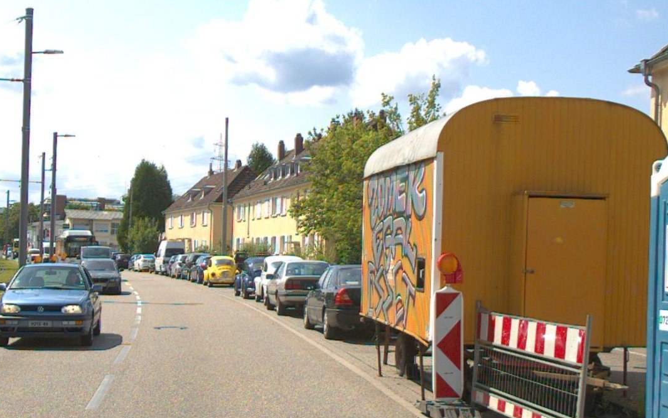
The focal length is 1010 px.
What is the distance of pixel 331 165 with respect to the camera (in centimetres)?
5656

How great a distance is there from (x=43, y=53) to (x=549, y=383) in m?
30.5

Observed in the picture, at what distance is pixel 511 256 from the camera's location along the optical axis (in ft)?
34.2

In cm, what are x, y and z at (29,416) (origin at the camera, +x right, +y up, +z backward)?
(-291, -189, -944)

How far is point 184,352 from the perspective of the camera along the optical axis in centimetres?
1595

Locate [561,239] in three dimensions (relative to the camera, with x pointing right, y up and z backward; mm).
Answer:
(2215, -293, -10156)

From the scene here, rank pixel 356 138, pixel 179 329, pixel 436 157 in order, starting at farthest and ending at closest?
1. pixel 356 138
2. pixel 179 329
3. pixel 436 157

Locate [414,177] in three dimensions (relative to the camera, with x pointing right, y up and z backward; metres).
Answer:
(0.85, 0.32, -10.96)

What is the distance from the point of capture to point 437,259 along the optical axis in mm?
10330

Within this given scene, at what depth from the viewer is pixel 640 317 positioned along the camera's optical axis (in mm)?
10101

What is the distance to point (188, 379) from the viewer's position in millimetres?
12503

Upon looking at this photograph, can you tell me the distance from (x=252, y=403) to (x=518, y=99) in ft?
13.3

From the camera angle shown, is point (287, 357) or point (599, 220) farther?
point (287, 357)

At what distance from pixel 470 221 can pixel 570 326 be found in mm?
2321

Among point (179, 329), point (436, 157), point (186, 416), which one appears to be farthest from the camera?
point (179, 329)

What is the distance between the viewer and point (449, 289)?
10.2 metres

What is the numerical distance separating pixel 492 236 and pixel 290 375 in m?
3.91

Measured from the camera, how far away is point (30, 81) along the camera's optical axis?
36778mm

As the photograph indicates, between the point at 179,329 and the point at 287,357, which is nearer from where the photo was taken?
the point at 287,357

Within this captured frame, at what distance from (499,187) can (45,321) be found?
9655 mm

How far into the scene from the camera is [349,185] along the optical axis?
54.0 metres

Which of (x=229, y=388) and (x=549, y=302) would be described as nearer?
(x=549, y=302)

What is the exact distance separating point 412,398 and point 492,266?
1.80m
